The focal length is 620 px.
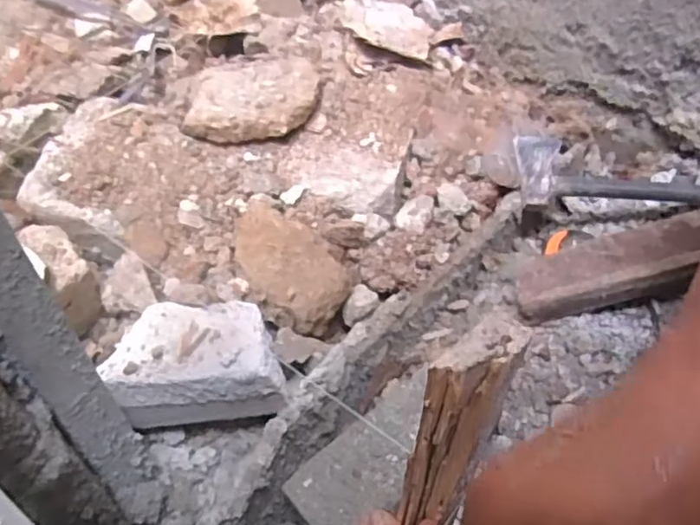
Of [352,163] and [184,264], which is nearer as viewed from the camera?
[184,264]

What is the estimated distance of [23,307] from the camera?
0.356 meters

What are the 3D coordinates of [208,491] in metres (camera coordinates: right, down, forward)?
(-0.124, 0.200, 0.545)

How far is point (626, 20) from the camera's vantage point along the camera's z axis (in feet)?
2.400

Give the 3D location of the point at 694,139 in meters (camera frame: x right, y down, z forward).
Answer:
(0.408, -0.146, 0.740)

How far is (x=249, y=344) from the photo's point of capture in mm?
523

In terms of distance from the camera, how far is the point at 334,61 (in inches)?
31.54

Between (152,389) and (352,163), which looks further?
(352,163)

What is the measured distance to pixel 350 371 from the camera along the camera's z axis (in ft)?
1.932

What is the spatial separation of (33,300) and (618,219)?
24.74 inches

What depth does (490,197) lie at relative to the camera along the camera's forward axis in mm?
731

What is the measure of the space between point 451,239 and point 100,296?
373mm

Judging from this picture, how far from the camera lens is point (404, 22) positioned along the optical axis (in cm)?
82.4

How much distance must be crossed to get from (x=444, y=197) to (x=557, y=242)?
0.432ft

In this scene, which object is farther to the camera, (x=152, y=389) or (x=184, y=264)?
(x=184, y=264)

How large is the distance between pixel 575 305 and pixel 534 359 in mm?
70

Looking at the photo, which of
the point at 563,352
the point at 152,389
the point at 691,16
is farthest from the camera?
the point at 691,16

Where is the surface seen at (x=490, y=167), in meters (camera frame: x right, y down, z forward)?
(0.164, -0.110, 0.726)

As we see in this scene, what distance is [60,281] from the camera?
581 millimetres

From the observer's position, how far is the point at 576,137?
802mm

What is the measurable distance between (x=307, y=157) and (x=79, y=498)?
0.420 meters

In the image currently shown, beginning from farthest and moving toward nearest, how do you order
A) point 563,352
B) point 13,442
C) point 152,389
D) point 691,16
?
1. point 691,16
2. point 563,352
3. point 152,389
4. point 13,442

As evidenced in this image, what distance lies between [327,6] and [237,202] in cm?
36.4
